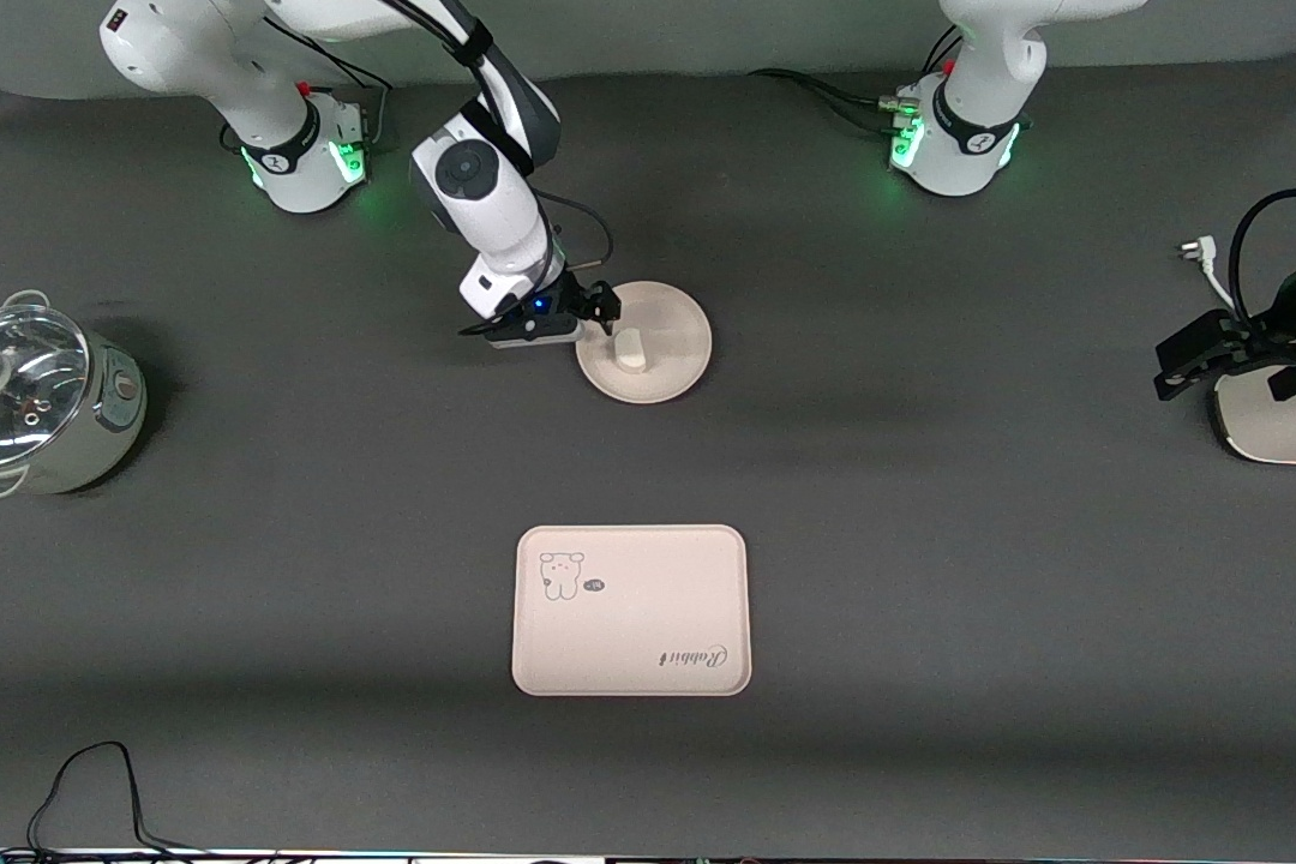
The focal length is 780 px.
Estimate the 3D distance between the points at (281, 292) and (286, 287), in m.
0.011
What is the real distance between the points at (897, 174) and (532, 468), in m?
0.742
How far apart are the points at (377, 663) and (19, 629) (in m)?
0.498
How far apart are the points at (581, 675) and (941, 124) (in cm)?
93.0
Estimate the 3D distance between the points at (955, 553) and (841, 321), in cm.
36.7
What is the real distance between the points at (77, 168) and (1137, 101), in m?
1.768
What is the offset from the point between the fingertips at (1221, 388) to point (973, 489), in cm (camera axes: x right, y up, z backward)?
0.3, -11.2, -43.2
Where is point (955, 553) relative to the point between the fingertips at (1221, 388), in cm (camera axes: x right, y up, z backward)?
-3.4, -19.5, -40.3
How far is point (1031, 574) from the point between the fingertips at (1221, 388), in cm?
45.0
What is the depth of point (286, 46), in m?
1.294
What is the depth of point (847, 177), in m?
1.247
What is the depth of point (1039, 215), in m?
1.210
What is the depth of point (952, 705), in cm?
96.8
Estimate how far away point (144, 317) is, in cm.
121.4
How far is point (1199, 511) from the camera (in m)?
1.034
